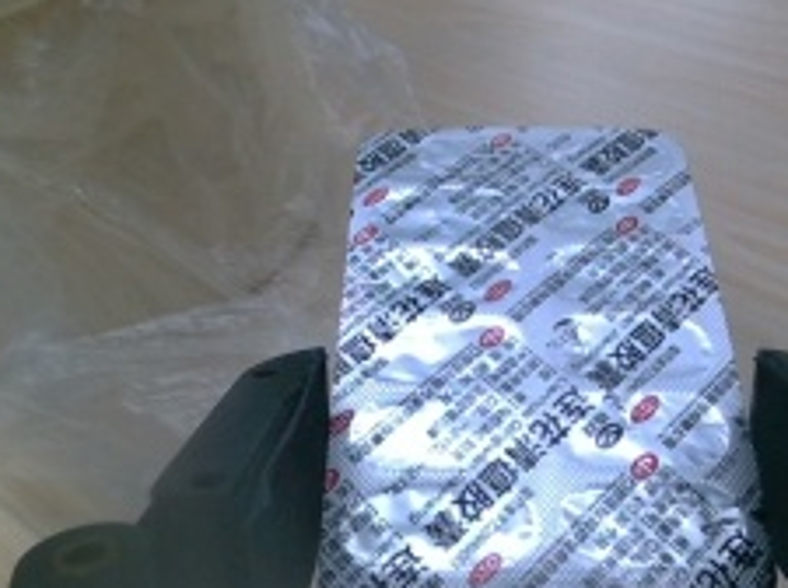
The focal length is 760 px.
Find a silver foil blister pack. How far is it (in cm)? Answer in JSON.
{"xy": [541, 498], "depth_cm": 8.5}
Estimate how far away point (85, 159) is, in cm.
19.8
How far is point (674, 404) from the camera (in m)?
0.090
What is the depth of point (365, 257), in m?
0.101
